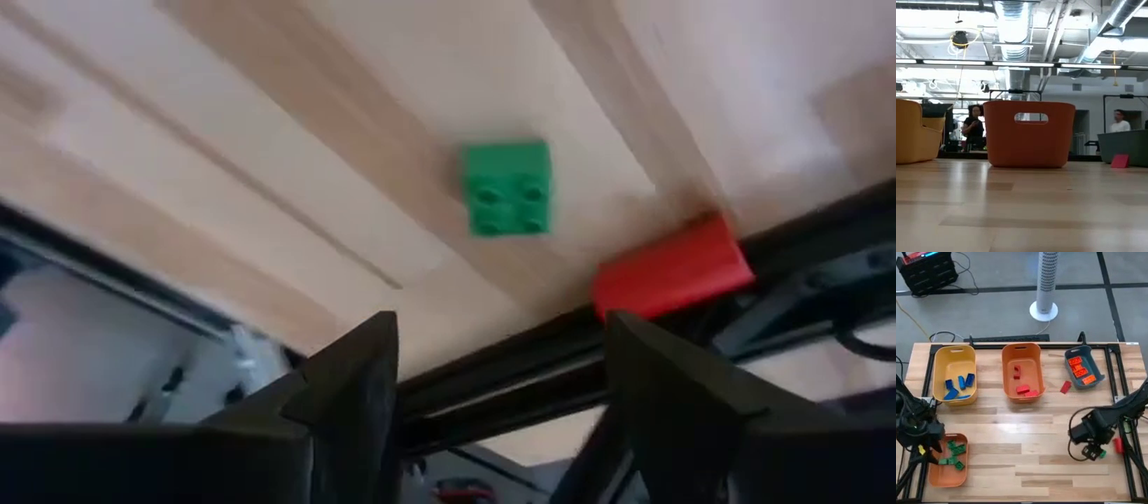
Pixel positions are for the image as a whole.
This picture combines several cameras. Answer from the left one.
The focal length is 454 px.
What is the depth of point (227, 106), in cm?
16.9
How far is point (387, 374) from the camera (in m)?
0.10
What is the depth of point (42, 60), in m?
0.16
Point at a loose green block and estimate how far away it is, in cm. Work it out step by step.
Position in the image: (507, 189)
Opposite edges: (505, 141), (510, 234)
Size in the image = sqrt((510 - 505)^2 + (234 - 141)^2) = 93 px
True size: about 3.7 cm
Distance from the camera = focal length * true size / size in the image = 454 * 3.7 / 93 = 18.1 cm
